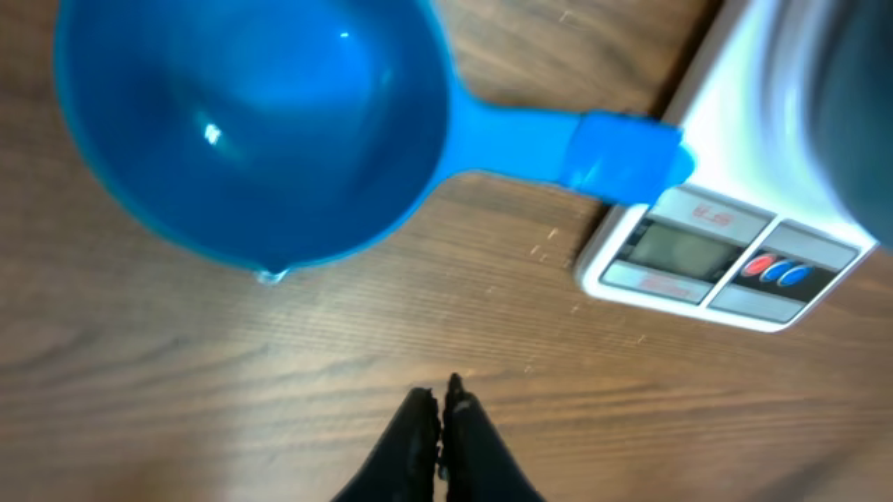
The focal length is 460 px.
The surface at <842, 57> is 5.3 cm above the work surface.
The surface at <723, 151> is 2.3 cm above the work surface.
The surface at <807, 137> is 4.3 cm above the work surface.
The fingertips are 10.0 cm off the work surface.
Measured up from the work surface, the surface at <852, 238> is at 2.1 cm.
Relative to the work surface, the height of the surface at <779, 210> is 2.1 cm.
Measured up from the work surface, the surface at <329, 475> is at 0.0 cm.
